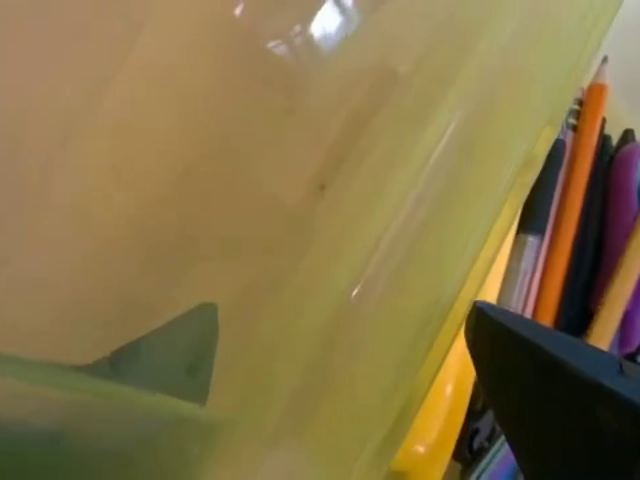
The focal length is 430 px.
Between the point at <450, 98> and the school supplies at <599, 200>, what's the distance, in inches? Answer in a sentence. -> The real-world distance between the point at <450, 98> and the school supplies at <599, 200> is approximately 2.8 in.
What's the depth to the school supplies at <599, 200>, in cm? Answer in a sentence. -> Relative to the camera, the school supplies at <599, 200> sits at a depth of 17.3 cm.
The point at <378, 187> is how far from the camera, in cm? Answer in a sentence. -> The estimated depth of the point at <378, 187> from the camera is 16.6 cm.
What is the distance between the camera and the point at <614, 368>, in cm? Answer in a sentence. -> From the lens, the point at <614, 368> is about 7.2 cm away.
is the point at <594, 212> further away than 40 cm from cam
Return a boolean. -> false
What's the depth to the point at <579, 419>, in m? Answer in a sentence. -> The z-distance from the camera to the point at <579, 419> is 0.070 m.
